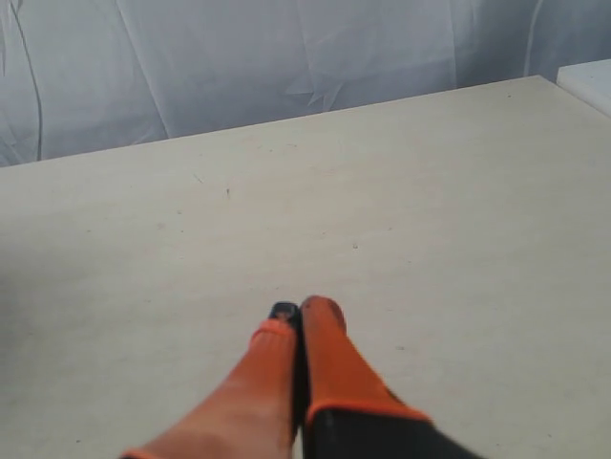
Q: does the spot at column 254, row 278 exceed 50 cm in distance from the camera
(A) Yes
(B) No
A: B
Q: Estimate the distance from the camera to the spot at column 289, row 418.
(A) 6.9 cm
(B) 10.4 cm
(C) 15.6 cm
A: A
Q: Along the viewing direction, how far away is the spot at column 201, row 174?
(A) 57.8 cm
(B) 96.4 cm
(C) 161.0 cm
A: A
Q: Which is closer to where the photo was taken from, the spot at column 161, row 204 or the spot at column 338, row 104?
(A) the spot at column 338, row 104
(B) the spot at column 161, row 204
A: B
Q: Tell me the distance from the camera to the spot at column 391, row 365.
(A) 32.0 cm
(B) 63.2 cm
(C) 125.0 cm
A: A
